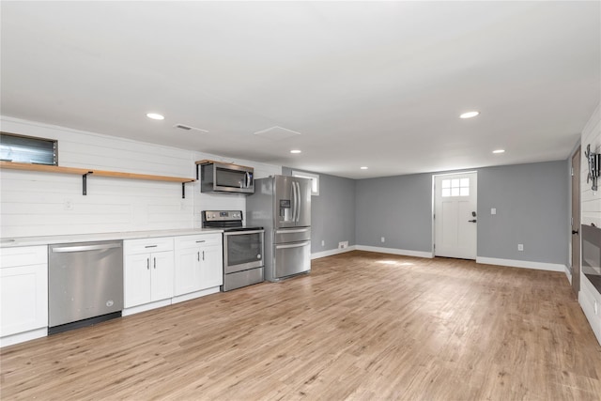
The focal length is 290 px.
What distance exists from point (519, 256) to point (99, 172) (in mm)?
7472

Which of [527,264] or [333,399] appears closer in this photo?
[333,399]

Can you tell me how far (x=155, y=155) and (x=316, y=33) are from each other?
3.42 meters

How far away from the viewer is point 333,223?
7668mm

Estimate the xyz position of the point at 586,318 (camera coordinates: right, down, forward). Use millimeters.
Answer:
(3106, 1285, 3135)

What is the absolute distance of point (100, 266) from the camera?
307 centimetres

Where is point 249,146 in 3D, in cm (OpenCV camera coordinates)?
(-76, -81, 429)

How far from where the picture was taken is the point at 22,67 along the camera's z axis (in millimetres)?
1972

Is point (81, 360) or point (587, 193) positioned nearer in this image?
point (81, 360)

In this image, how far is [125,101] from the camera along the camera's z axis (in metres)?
2.59

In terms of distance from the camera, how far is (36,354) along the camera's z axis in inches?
95.6

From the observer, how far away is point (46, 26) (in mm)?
1549

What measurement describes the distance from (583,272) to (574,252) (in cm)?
105

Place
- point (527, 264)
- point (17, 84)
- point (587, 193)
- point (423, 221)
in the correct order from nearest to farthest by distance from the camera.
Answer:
point (17, 84) < point (587, 193) < point (527, 264) < point (423, 221)

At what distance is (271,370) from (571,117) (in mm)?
3826

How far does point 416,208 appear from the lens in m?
7.29

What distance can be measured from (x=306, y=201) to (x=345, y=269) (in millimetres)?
1601

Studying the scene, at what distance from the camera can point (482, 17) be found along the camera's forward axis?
57.3 inches

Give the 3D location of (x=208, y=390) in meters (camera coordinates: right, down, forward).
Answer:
(-0.62, 1.27, 1.94)

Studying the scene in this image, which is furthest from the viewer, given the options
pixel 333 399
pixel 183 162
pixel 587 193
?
pixel 183 162

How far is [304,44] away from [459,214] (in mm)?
6401

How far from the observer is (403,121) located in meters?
3.15

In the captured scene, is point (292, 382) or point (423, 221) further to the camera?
point (423, 221)
